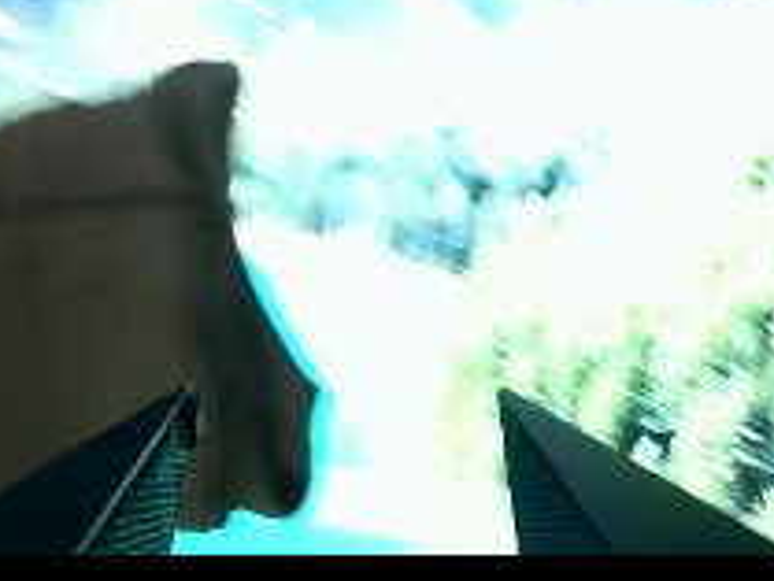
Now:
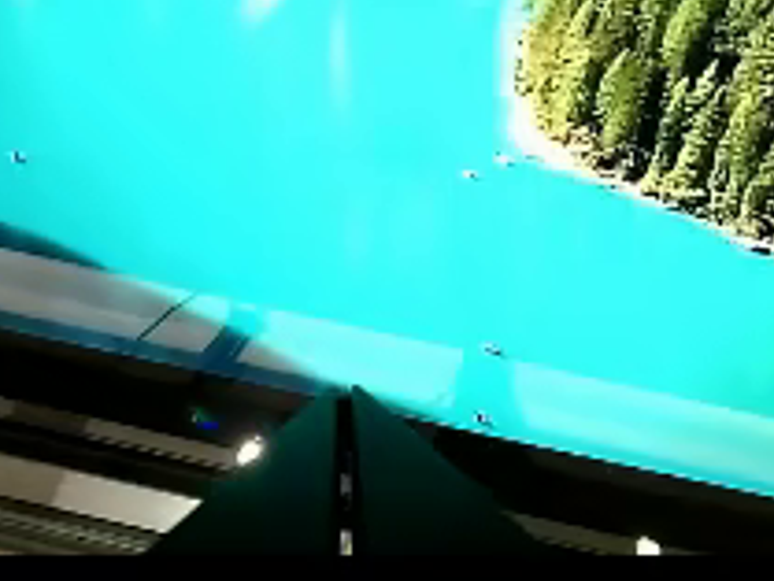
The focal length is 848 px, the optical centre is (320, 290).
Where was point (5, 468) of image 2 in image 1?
out of view
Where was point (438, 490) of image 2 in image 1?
on the gripper
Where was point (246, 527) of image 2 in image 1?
on the gripper
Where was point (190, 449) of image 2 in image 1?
out of view
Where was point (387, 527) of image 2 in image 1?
on the gripper
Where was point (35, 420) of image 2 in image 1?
out of view
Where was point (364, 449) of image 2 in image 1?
on the gripper
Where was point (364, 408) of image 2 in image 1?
on the gripper
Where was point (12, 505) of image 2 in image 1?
out of view
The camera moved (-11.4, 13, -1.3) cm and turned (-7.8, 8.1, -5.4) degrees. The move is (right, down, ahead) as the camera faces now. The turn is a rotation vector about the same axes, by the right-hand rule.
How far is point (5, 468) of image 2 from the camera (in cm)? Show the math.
Match in image 1: out of view, so can't triangulate
Estimated depth ≈ 48.1 cm
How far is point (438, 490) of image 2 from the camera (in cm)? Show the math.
Match in image 1: it moves with the camera, so can't triangulate
Estimated depth ≈ 12.0 cm
